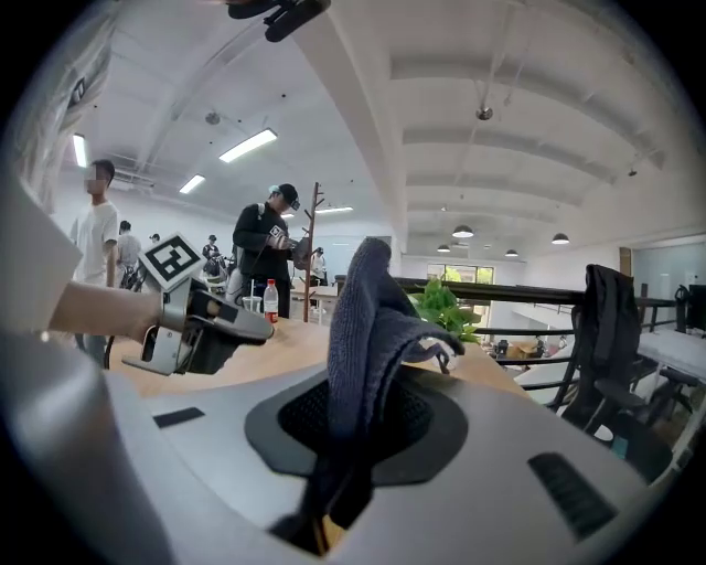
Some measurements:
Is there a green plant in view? Yes, there is a leafy green plant near the black railing.
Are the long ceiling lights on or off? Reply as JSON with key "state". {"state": "on"}
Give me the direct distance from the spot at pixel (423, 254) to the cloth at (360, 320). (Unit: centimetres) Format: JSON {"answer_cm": 690}
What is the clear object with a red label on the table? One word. Bottle
